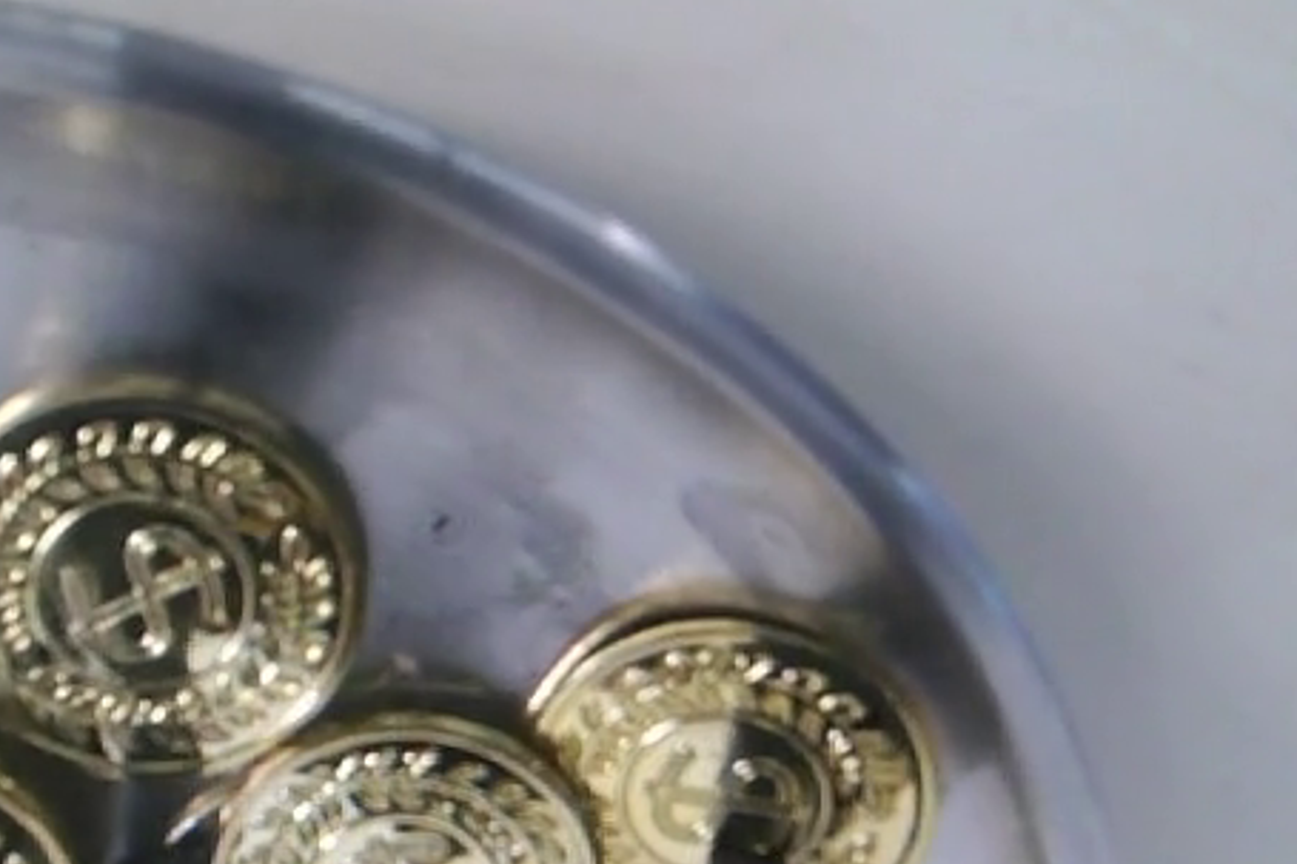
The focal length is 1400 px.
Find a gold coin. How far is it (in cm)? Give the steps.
Position in the image: (146, 551)
Edge pixels: (143, 380), (143, 771)
Size in pixels = 771 - 380 = 391 px
Real size ≈ 3.3 cm
Depth = focal length · real size / size in pixels = 1400 · 3.3 / 391 = 11.8 cm
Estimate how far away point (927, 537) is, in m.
0.115
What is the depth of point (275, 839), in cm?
11.8
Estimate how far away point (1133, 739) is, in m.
0.127
